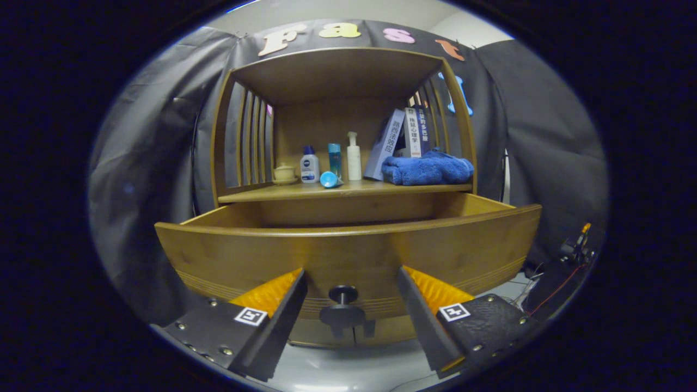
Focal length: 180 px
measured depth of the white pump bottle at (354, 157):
581 mm
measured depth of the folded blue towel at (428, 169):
304 mm
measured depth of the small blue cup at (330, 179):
329 mm
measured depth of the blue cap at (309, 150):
546 mm
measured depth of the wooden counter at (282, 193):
308 mm
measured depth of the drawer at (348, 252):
139 mm
